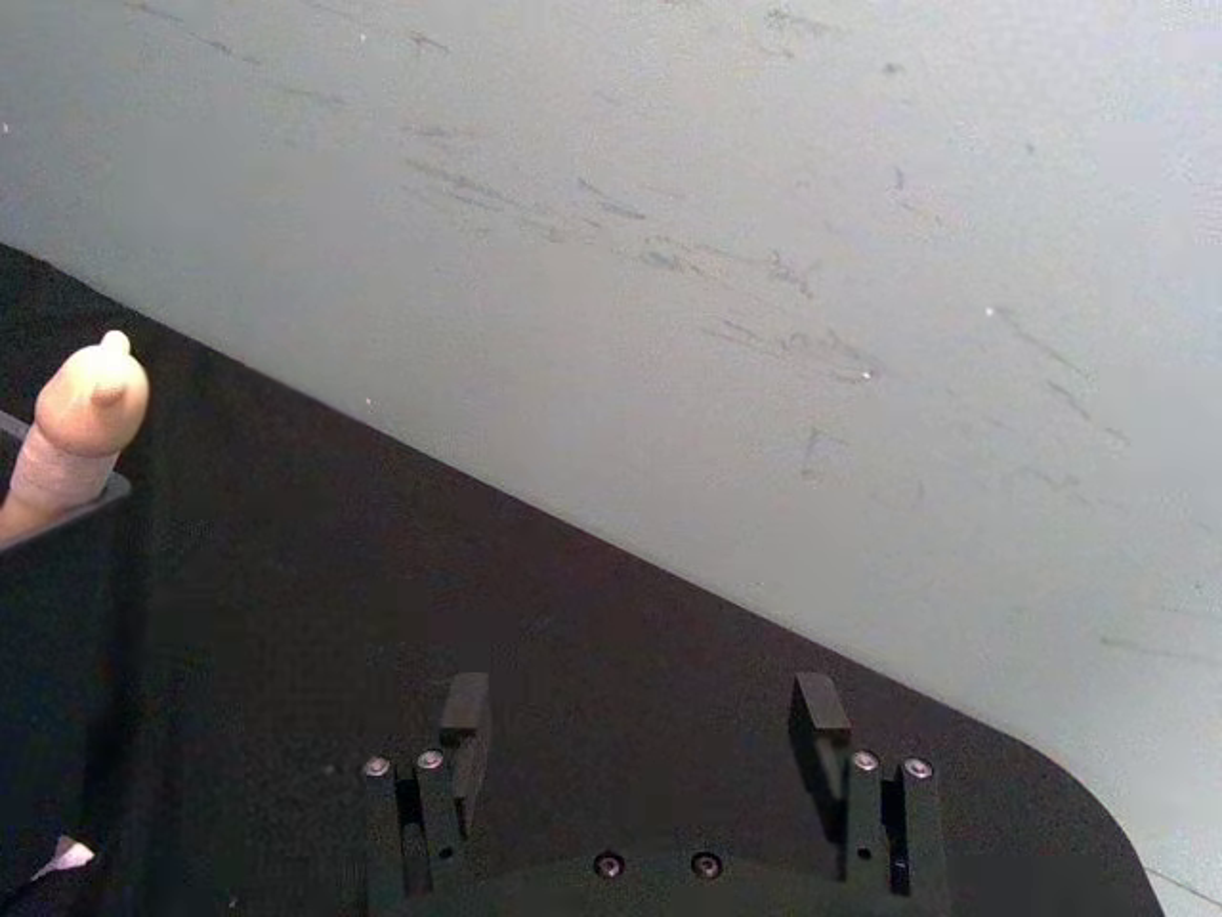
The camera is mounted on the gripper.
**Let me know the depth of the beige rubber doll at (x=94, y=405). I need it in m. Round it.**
around 0.14 m

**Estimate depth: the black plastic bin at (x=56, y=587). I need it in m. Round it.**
around 0.16 m

